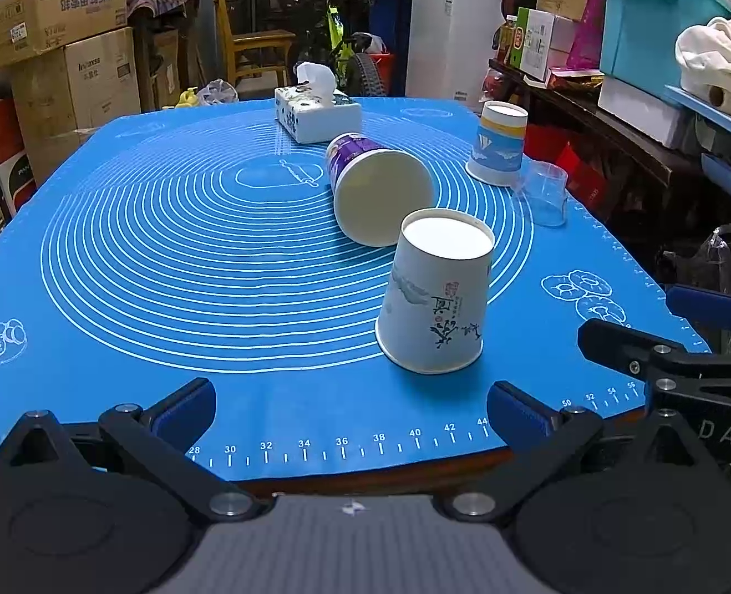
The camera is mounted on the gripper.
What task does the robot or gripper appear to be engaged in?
Possibly picking up or arranging cups
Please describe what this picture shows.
The picture shows a black gripper in front of a table covered with a blue, white-lined mat, on which several cups and a tissue box stand or lie, with cardboard boxes and other household items in the background.
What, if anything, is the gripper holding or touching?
The gripper is open and does not appear to be holding anything.
Please tell me the depth of the tissue box seen at (x=317, y=113) as seen from the camera. Report lengths in centimeters.
47.7 cm
